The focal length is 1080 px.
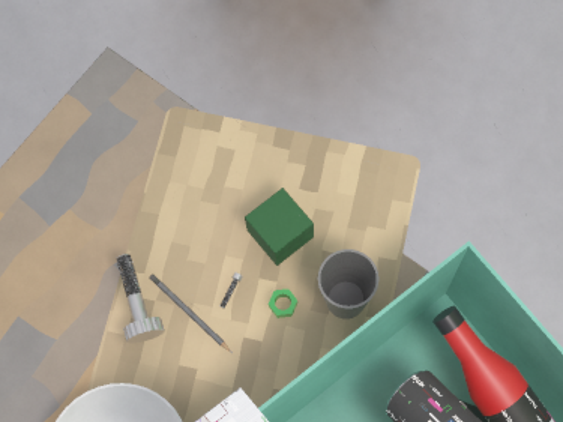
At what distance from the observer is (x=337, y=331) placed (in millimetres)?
1355

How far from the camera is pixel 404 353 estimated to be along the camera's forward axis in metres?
1.34

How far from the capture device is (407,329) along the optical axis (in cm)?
135.0

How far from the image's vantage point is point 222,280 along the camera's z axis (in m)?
1.38

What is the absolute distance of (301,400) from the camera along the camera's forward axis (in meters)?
1.25

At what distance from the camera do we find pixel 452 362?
4.379 ft

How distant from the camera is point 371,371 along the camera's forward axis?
1.33 metres

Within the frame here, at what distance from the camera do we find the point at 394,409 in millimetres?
1141

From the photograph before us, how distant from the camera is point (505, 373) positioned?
1.14 metres
